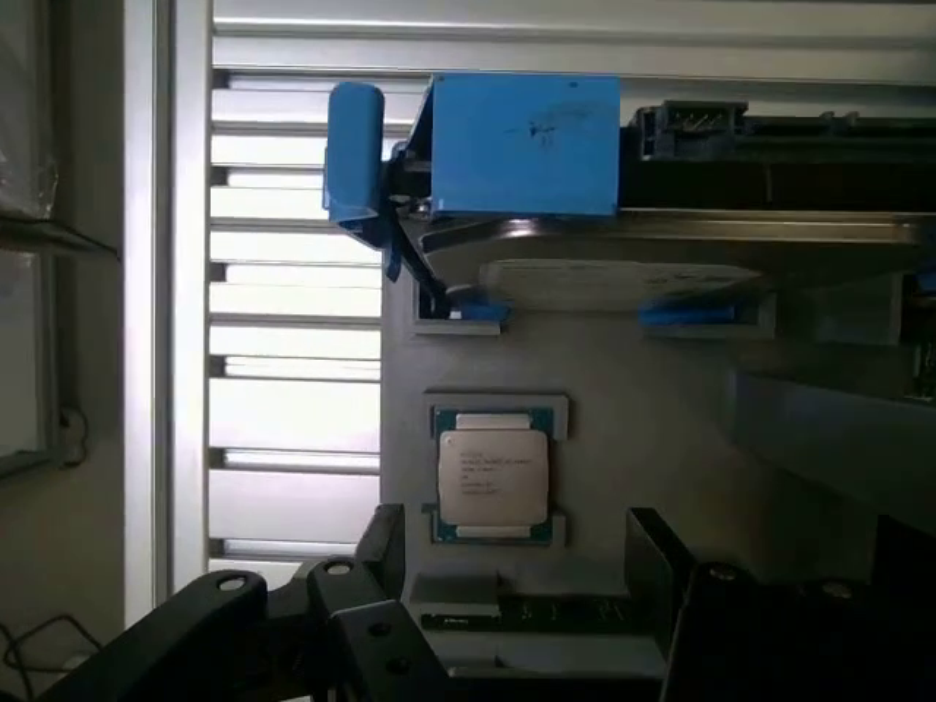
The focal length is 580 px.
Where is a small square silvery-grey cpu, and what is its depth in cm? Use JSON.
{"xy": [492, 468], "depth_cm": 22.3}
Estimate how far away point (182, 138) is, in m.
0.241
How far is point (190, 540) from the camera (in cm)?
24.9
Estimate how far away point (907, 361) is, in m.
0.221
